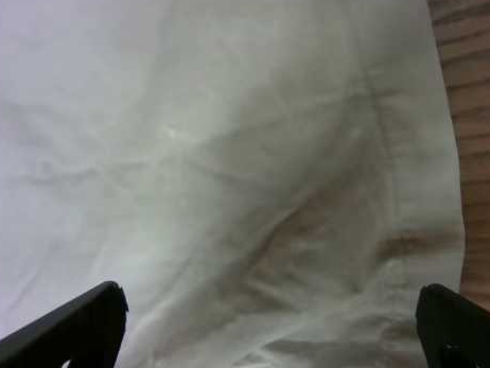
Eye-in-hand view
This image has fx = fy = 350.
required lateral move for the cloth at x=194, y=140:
Left.
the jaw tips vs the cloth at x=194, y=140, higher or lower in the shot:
Lower.
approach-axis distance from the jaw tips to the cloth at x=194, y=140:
8.0 cm.
